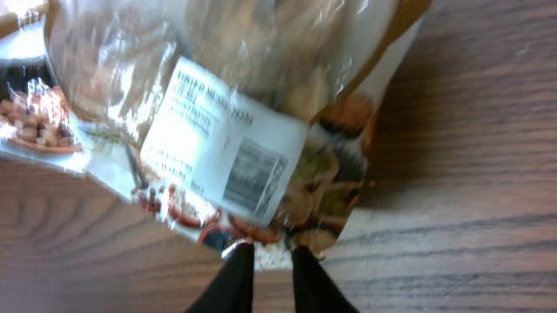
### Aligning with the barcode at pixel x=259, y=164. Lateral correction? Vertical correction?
0.2 in to the left / 1.4 in up

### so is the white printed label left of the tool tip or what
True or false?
true

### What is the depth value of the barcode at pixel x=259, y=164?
approximately 3.2 in

